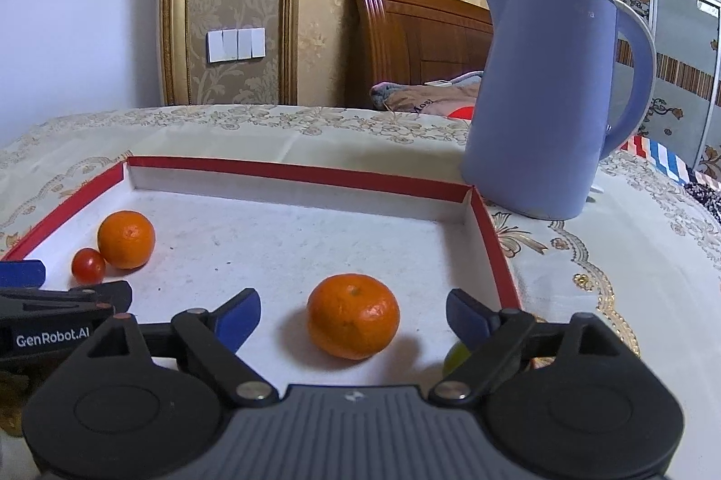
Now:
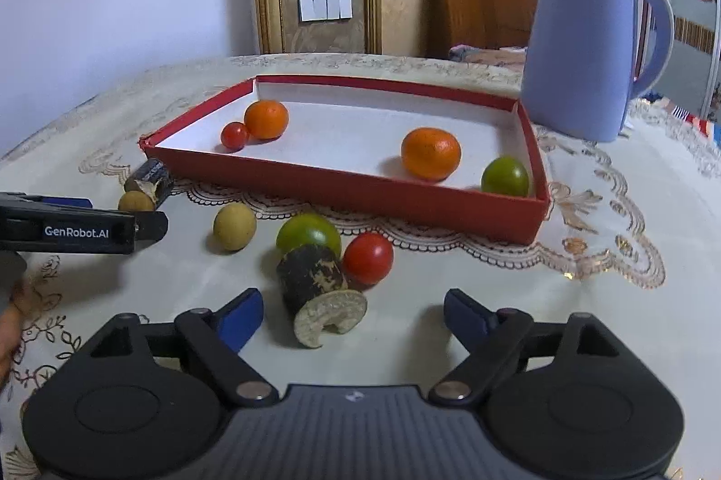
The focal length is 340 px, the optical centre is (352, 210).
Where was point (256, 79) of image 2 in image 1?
[127, 161]
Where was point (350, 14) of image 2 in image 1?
[263, 53]
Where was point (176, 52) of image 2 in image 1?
[77, 99]
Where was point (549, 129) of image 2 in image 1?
[506, 212]
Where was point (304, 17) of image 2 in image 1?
[212, 58]
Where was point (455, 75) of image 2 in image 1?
[379, 132]
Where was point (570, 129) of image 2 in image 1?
[531, 209]
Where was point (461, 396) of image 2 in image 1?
on the gripper
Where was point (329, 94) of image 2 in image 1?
[216, 183]
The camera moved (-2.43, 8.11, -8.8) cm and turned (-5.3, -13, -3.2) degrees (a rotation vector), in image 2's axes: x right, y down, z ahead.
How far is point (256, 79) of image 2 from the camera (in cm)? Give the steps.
Same point in image 1: (127, 161)
Lens distortion: too large to triangulate
Depth ≈ 39.3 cm
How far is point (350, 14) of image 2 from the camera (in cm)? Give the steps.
Same point in image 1: (263, 53)
Lens distortion: too large to triangulate
Depth ≈ 97.6 cm
